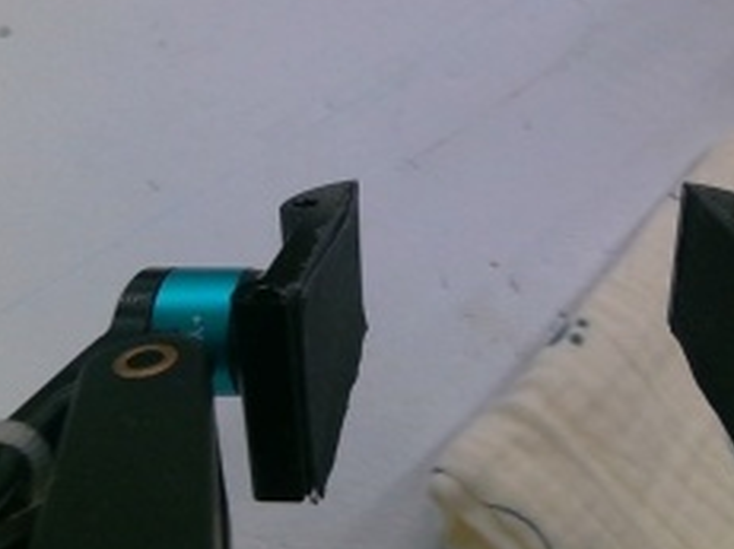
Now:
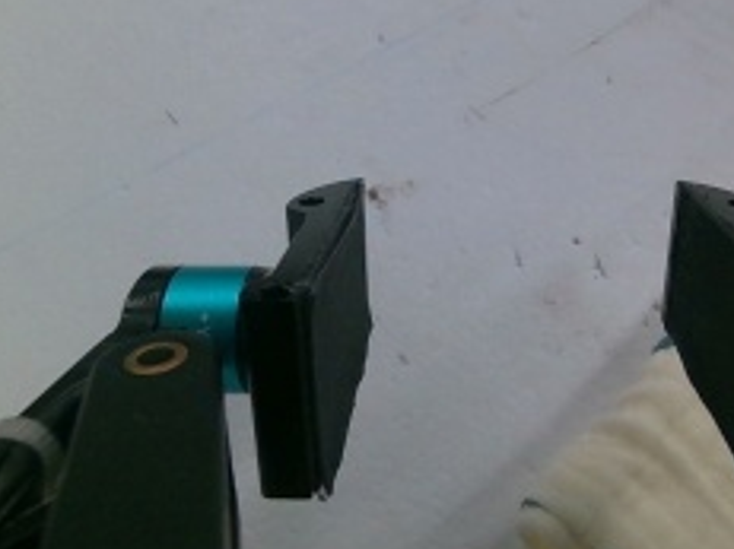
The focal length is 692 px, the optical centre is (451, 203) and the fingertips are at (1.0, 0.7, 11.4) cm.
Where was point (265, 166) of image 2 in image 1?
[232, 221]
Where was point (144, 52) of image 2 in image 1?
[130, 133]
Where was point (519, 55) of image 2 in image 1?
[449, 110]
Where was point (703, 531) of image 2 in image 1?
[575, 484]
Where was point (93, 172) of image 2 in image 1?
[91, 235]
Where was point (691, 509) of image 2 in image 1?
[564, 468]
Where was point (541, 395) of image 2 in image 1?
[462, 391]
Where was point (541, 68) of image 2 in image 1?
[468, 120]
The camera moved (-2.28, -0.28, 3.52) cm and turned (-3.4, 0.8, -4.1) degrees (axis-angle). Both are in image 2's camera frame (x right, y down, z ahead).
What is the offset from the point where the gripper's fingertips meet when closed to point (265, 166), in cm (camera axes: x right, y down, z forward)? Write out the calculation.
Same point in image 1: (232, 221)
Lens distortion: small
Without the rotation = (232, 221) rotated by (3.4, -0.8, 4.1) degrees = (222, 164)
Parallax in x = 222 − 265 = -43 px
Pixels from centre = 222 − 451 = -229 px
Depth = (focal length × move right − pixels from centre × move ahead) ÷ parallax = (692 × (-2.28) − (-229) × 3.52) ÷ (-43) = (-1577.76 − (-806.08)) ÷ (-43) = -771.68 ÷ (-43) = 17.9 cm
Right of the camera = (x − centre x) × depth ÷ focal length = (265 − 451) × 17.9 ÷ 692 = -4.8 cm
Down from the camera = (y − centre y) × depth ÷ focal length = (166 − 203) × 17.9 ÷ 692 = -1.0 cm
Offset = (right, down, depth) − fingertips = (-4.8, -1.0, 17.9) − (1.0, 0.7, 11.4) = (-5.8, -1.7, 6.5) cm
Would closing now pinch that exact spot? no
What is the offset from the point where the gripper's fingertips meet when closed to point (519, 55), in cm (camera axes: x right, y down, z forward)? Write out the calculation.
Same point in image 1: (449, 110)
Lens distortion: small
Without the rotation = (449, 110) rotated by (3.4, -0.8, 4.1) degrees = (447, 68)
Parallax in x = 447 − 519 = -72 px
Pixels from centre = 447 − 451 = -4 px
Depth = (focal length × move right − pixels from centre × move ahead) ÷ parallax = (692 × (-2.28) − (-4) × 3.52) ÷ (-72) = (-1577.76 − (-14.08)) ÷ (-72) = -1563.68 ÷ (-72) = 21.7 cm
Right of the camera = (x − centre x) × depth ÷ focal length = (519 − 451) × 21.7 ÷ 692 = 2.1 cm
Down from the camera = (y − centre y) × depth ÷ focal length = (55 − 203) × 21.7 ÷ 692 = -4.6 cm
Offset = (right, down, depth) − fingertips = (2.1, -4.6, 21.7) − (1.0, 0.7, 11.4) = (1.1, -5.3, 10.3) cm
Would closing now pinch that exact spot? no
